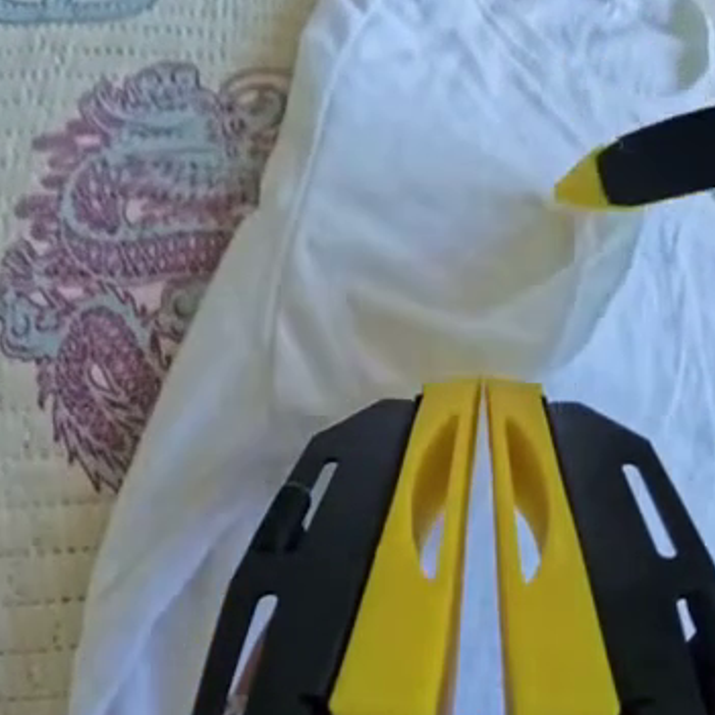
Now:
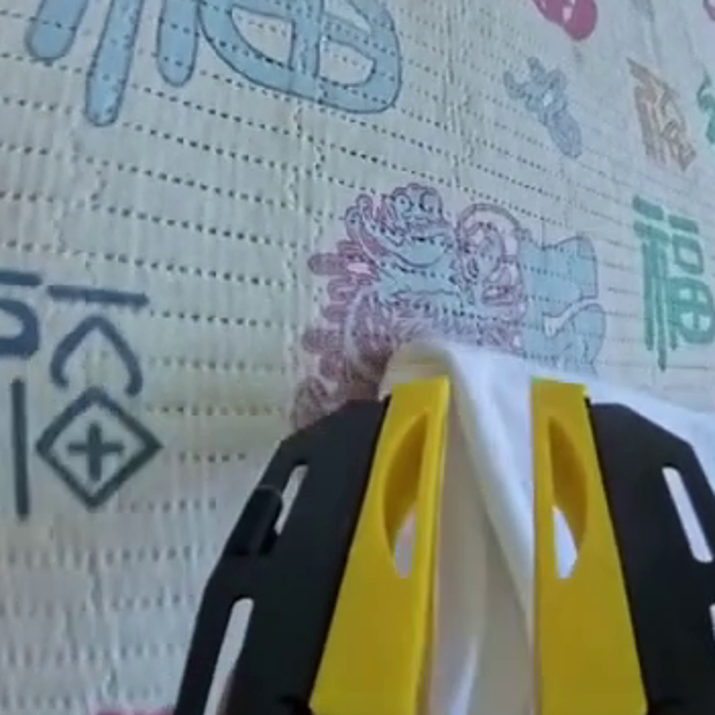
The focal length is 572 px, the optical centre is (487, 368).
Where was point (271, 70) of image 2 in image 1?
[25, 10]
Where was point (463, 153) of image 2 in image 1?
[234, 31]
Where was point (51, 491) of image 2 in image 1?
out of view
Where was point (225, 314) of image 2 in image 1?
out of view
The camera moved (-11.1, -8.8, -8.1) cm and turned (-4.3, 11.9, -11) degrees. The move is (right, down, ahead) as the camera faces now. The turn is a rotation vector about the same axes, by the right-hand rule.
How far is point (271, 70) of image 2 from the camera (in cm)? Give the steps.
In image 1: (25, 10)
Lens distortion: too large to triangulate
Depth by eye ≈ 19.3 cm
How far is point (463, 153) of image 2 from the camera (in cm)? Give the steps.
In image 1: (234, 31)
Lens distortion: too large to triangulate
Depth by eye ≈ 26.0 cm
